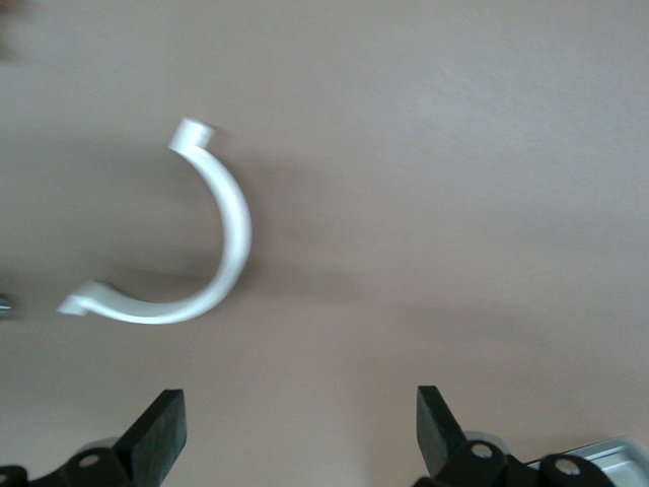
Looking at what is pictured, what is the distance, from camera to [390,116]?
1.008 feet

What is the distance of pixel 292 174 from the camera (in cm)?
31.9

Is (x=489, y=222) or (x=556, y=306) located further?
(x=556, y=306)

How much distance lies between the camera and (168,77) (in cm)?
29.6

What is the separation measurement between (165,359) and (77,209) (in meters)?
0.15

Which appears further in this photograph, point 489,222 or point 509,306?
point 509,306

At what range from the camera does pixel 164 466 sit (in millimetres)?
132

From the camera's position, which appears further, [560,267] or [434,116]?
[560,267]

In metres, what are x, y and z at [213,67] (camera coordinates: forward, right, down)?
(0.294, -0.086, -0.136)

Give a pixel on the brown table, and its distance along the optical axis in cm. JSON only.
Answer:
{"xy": [456, 183], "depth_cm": 32.3}

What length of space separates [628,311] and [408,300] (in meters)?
0.21

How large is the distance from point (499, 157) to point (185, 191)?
258 mm

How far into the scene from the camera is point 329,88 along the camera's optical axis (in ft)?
0.99

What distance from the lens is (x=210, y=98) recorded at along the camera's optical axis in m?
0.30

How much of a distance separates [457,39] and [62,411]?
1.590ft

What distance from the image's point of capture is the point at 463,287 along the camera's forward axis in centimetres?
35.0

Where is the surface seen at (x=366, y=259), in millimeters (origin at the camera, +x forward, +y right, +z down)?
(341, 34, 10)

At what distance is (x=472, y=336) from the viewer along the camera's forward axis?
36.4 centimetres
